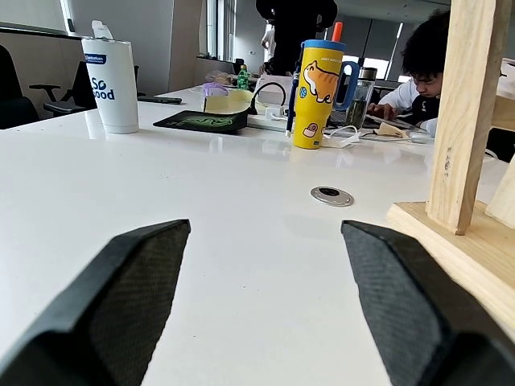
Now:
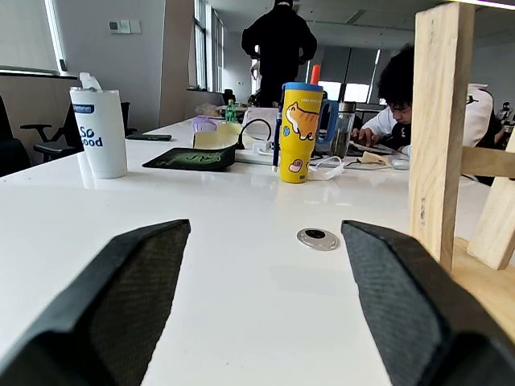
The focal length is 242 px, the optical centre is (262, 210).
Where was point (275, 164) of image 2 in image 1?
[289, 129]
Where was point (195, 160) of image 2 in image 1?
[206, 123]
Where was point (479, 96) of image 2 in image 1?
[508, 71]
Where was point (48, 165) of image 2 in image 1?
[59, 119]
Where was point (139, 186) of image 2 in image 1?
[151, 142]
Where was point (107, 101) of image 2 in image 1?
[119, 52]
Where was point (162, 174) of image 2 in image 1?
[174, 133]
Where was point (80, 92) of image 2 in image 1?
[91, 41]
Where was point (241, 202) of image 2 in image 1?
[254, 162]
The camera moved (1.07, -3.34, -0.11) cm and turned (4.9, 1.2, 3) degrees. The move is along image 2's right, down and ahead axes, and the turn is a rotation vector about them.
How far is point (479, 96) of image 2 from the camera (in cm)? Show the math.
In image 1: (508, 71)
Lens distortion: small
Without the rotation = (508, 71) rotated by (-4.9, -1.2, -3) degrees = (481, 88)
Parallax in y = 88 − 96 = -8 px, too small to triangulate
Depth ≈ 79.7 cm
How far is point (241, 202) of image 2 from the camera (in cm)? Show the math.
In image 1: (254, 162)
Lens distortion: small
Without the rotation = (254, 162) rotated by (-4.9, -1.2, -3) degrees = (247, 184)
Parallax in y = 184 − 202 = -18 px
Pixels from centre = 184 − 210 = -26 px
Depth = (focal length × move down − pixels from centre × move ahead) / parallax = (242 × (-3.34) − (-26) × (-0.11)) / (-18) = (-808.28 − 2.86) / (-18) = -811.14 / (-18) = 45.1 cm
